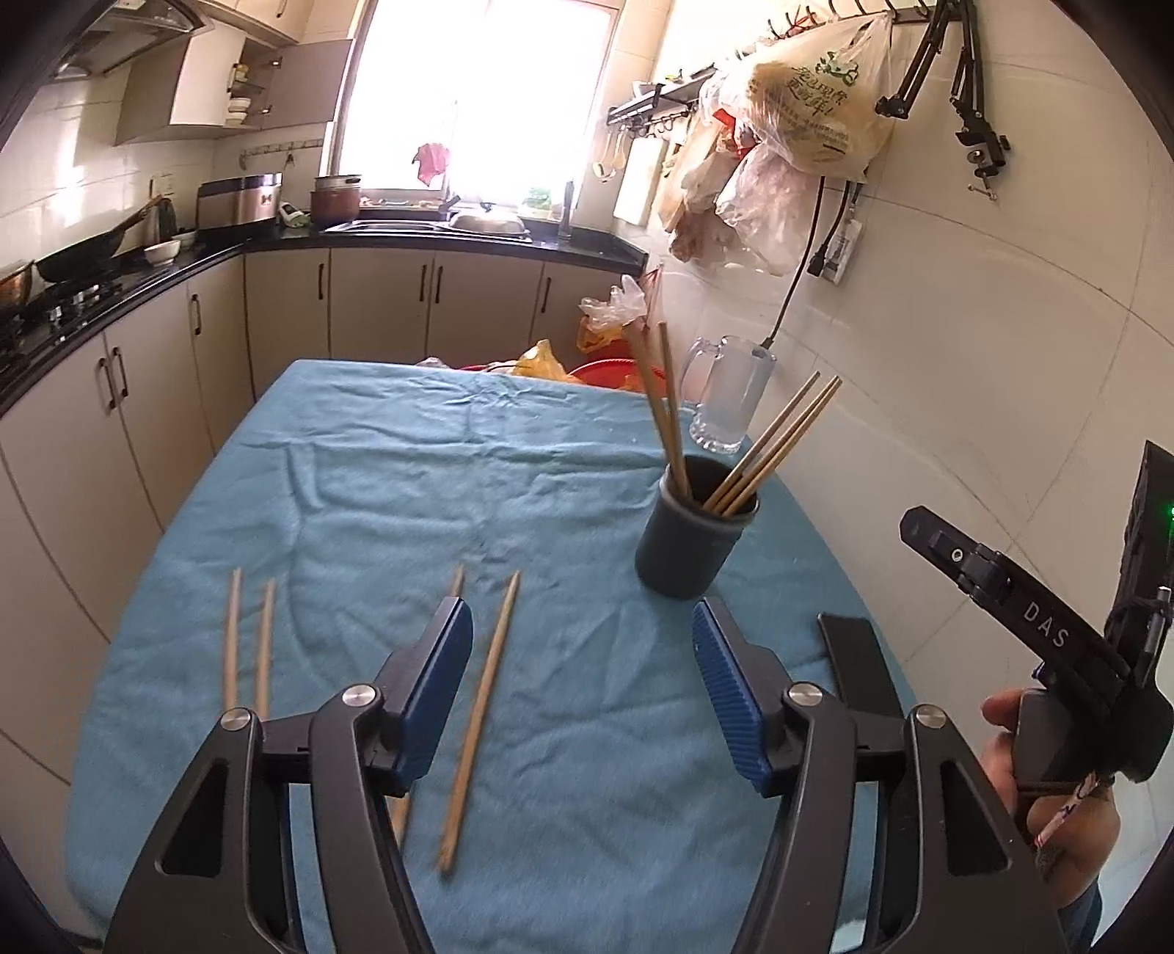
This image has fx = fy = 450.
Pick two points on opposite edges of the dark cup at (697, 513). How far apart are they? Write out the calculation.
Actual span ≈ 12.4 cm
Edge pixels: (652, 589), (727, 465)
Span in pixels = √((727 − 652)² + (589 − 465)²) = 145 px
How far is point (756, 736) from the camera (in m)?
0.073
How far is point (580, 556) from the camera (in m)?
0.391
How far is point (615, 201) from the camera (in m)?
1.633
